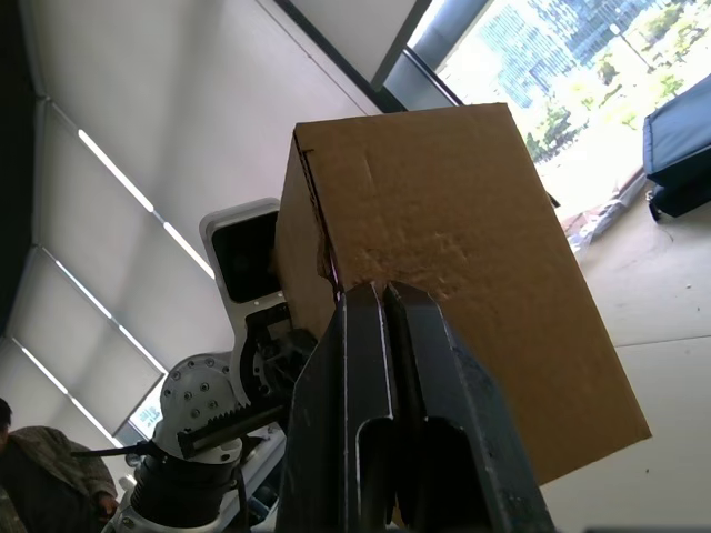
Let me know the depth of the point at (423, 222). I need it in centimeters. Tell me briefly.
From where the picture was taken, the point at (423, 222) is about 11.7 cm away.
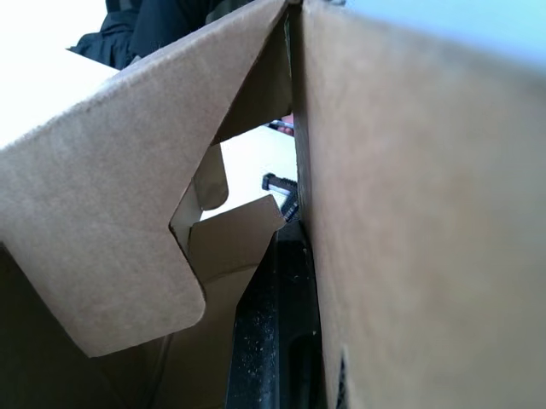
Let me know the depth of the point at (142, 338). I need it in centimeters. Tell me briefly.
From where the picture was taken, the point at (142, 338) is about 6.9 cm away.
